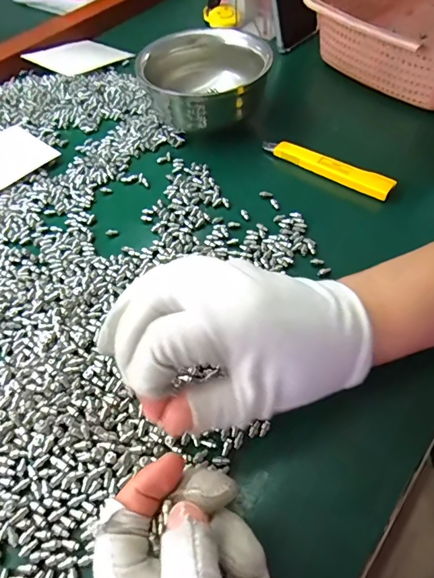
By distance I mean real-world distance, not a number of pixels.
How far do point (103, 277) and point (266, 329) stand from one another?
0.177 meters

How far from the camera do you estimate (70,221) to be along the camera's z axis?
0.349 m

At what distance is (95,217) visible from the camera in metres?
0.354

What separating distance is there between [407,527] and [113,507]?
320 mm

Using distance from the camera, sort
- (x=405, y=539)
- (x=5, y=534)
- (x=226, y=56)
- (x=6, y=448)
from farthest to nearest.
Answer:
(x=226, y=56)
(x=405, y=539)
(x=6, y=448)
(x=5, y=534)

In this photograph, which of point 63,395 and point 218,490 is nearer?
point 218,490

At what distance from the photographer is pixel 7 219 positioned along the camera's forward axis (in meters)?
0.354

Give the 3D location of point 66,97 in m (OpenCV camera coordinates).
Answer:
(-0.170, -0.216, 0.454)

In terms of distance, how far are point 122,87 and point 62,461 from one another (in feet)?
1.316

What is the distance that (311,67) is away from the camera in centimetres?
48.5

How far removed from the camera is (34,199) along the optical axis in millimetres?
369

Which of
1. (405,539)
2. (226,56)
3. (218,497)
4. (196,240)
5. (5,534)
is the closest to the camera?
(218,497)

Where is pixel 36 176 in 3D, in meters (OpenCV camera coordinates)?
(-0.174, -0.109, 0.388)

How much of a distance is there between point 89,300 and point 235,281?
153 mm

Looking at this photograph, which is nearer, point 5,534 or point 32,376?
point 5,534

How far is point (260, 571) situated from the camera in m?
0.158

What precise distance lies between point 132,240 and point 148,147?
4.93 inches

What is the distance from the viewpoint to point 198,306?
0.173 m

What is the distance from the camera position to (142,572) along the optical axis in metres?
0.161

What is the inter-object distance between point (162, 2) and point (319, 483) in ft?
2.559

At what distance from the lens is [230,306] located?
6.84 inches

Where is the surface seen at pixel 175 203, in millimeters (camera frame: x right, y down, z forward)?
(-37, -76, 356)

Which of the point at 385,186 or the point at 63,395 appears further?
the point at 385,186
